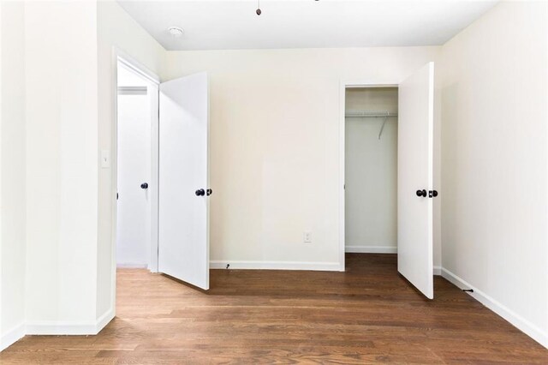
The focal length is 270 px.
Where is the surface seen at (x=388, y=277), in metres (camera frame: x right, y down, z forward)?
(1.19, 0.99, 2.79)

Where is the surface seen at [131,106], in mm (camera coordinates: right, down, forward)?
(-1636, -870, 3078)

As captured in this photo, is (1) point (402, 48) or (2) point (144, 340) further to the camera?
(1) point (402, 48)

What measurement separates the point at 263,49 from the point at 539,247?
9.51 ft

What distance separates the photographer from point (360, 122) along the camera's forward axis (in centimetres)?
372

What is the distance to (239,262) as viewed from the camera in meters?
3.03

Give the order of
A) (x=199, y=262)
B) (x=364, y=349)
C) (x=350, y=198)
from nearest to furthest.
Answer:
1. (x=364, y=349)
2. (x=199, y=262)
3. (x=350, y=198)

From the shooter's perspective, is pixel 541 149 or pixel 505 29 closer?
pixel 541 149

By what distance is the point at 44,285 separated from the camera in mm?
1814

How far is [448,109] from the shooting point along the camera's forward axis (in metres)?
2.72

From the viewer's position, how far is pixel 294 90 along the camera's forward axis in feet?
9.70

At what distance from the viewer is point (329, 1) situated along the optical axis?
2.09 metres

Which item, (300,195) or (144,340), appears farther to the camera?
(300,195)

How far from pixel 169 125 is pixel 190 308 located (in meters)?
1.72

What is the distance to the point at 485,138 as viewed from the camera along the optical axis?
7.21 ft

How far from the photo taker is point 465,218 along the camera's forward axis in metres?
2.47

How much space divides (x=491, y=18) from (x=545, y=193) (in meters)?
1.48

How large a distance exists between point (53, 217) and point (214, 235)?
1526 mm

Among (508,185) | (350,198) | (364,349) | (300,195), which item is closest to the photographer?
(364,349)

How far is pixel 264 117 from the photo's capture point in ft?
9.80

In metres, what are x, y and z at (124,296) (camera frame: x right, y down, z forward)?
(-1.32, 1.00, 2.37)

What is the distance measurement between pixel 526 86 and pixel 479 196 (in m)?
0.90

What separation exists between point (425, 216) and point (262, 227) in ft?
5.30
